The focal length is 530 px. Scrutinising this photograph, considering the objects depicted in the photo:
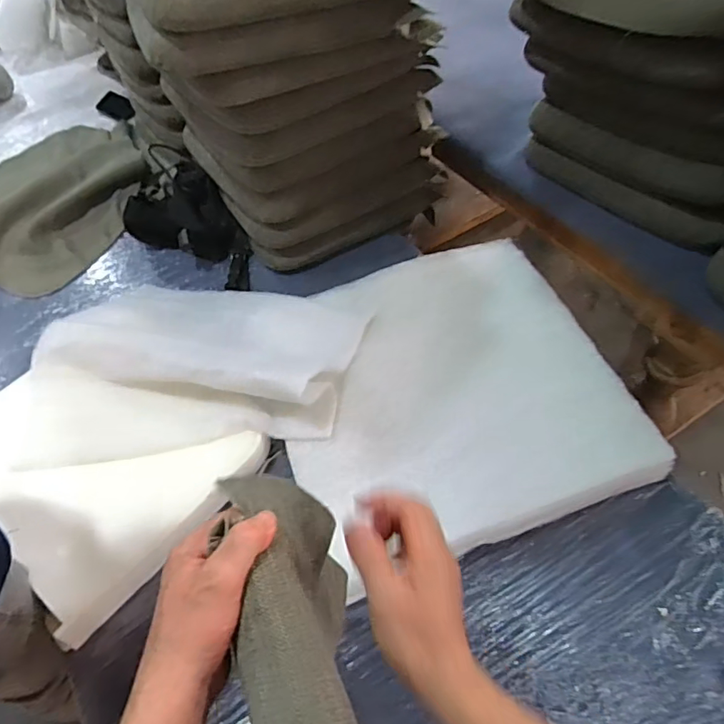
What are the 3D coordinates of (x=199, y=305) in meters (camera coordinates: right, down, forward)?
(-0.316, -0.109, 1.025)

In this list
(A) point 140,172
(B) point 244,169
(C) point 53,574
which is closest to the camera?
(C) point 53,574

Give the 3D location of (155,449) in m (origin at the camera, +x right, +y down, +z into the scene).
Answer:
(-0.350, 0.148, 0.893)

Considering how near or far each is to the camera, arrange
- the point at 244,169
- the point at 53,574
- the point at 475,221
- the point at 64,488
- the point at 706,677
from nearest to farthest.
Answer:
the point at 706,677 → the point at 53,574 → the point at 64,488 → the point at 244,169 → the point at 475,221

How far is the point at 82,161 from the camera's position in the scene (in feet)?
4.462

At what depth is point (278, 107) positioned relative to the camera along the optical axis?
0.945 m

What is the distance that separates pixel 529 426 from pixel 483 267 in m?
0.326

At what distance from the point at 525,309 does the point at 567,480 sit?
0.300m

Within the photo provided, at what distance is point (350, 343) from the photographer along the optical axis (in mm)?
931

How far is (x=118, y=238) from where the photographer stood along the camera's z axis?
1.272 m

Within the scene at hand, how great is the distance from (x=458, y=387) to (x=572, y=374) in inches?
7.16

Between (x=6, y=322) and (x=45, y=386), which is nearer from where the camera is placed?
(x=45, y=386)

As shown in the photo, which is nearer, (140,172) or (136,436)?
(136,436)

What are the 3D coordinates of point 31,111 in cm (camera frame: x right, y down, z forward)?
(-111.2, -84.3, 177.1)

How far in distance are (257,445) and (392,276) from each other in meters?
0.405

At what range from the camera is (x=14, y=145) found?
1.647 m

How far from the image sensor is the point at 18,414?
3.001ft

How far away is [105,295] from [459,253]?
785mm

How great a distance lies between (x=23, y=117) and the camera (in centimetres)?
175.4

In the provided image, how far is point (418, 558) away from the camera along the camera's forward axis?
389 millimetres

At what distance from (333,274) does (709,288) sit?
0.699m

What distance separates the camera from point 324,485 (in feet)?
2.665

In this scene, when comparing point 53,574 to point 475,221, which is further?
point 475,221
